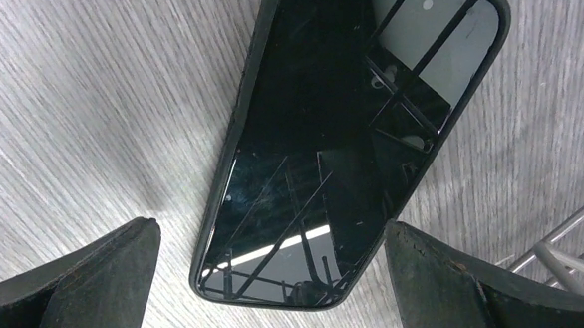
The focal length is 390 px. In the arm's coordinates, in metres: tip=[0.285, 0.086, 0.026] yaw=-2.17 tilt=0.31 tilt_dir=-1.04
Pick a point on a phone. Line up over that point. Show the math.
Phone: at (375, 43)
Spot straight below the gripper: (269, 221)
Gap right in the image ≈ 0.032 m
Gap up in the image ≈ 0.068 m
Image right, in the arm's axes = (cos(yaw), sin(yaw)) = (cos(-2.17), sin(-2.17)) = (-0.564, -0.826)
Image up, in the arm's axes = (-sin(yaw), cos(yaw)) = (0.826, -0.564)
Move = gap right × image right + gap up × image up = 0.032 × (-0.564, -0.826) + 0.068 × (0.826, -0.564) = (0.038, -0.065) m
Target = tip + move = (0.285, 0.086) + (0.038, -0.065) = (0.323, 0.021) m
Length of the move = √(0.038² + (-0.065)²) = 0.075 m
Lined up before moving (within 0.02 m)? 0.075 ≥ 0.02, so no
